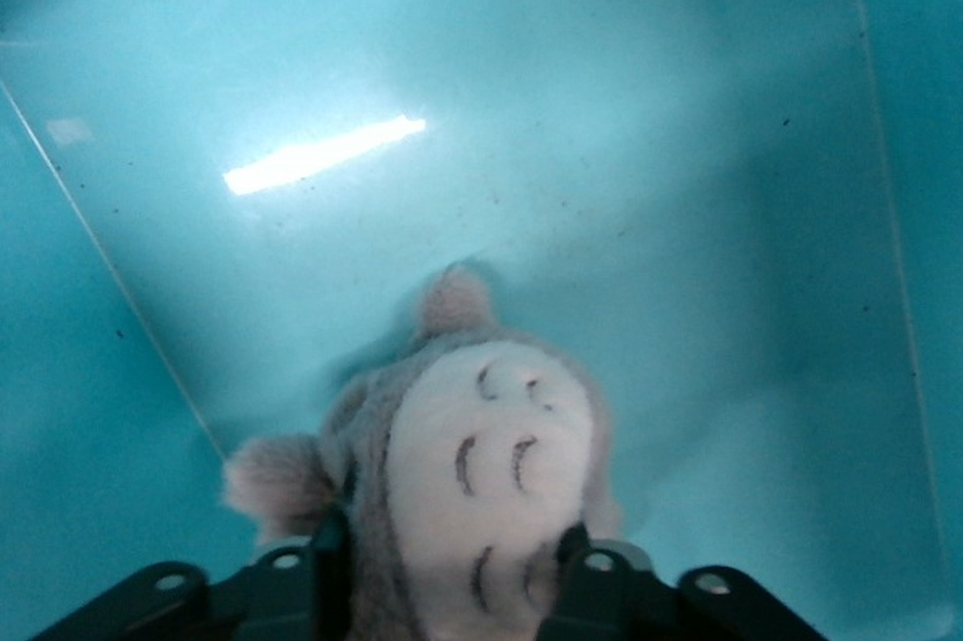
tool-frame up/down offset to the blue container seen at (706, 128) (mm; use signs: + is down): -107
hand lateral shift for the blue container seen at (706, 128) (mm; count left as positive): -67
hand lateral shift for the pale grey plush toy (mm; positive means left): -3
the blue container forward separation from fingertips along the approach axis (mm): 14
